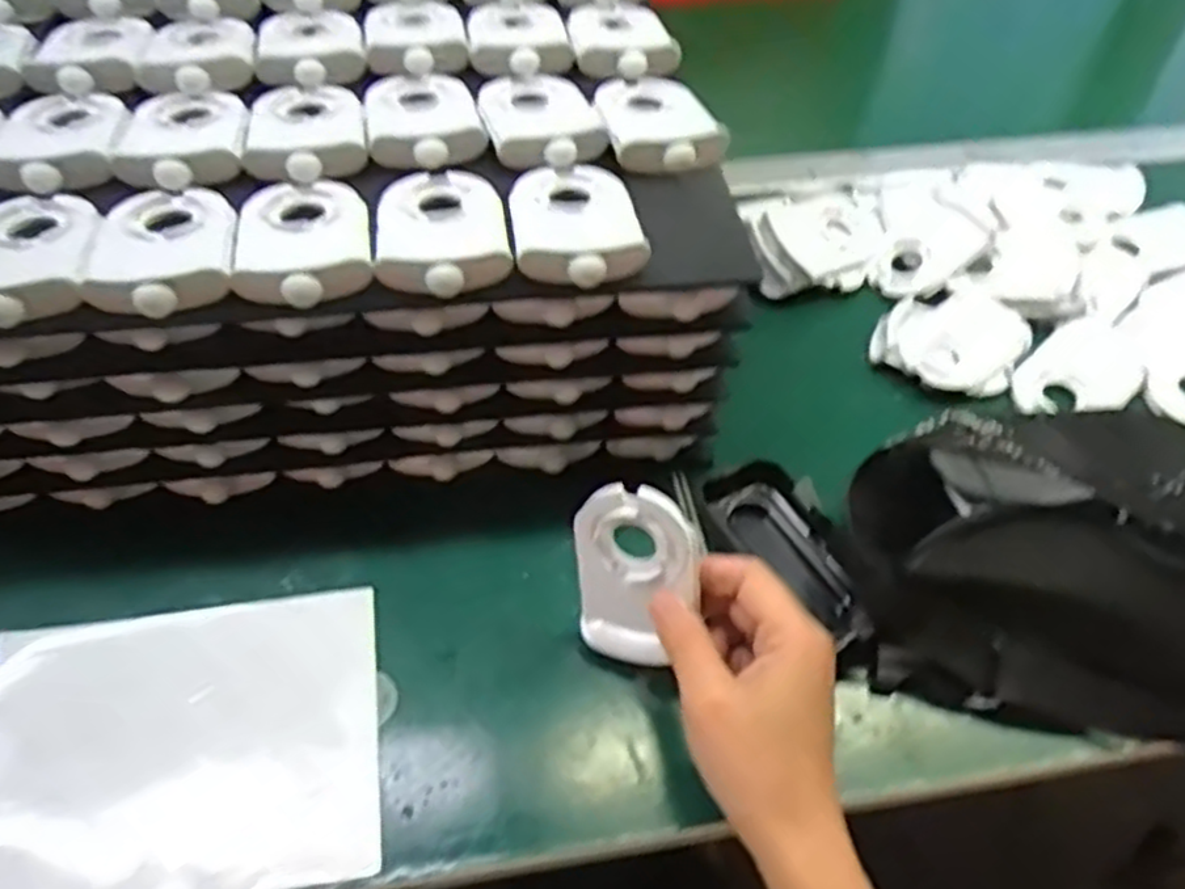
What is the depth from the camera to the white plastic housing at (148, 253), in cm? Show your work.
Edges: (86, 261), (231, 260)
True size parallel to the image plane ≈ 6.2 cm
Size in the image = √((231 - 86)² + (261 - 260)²) = 145 px
Focal length ≈ 900 px
Depth = focal length × true size / size in the image = 900 × 6.2 / 145 = 38.5 cm
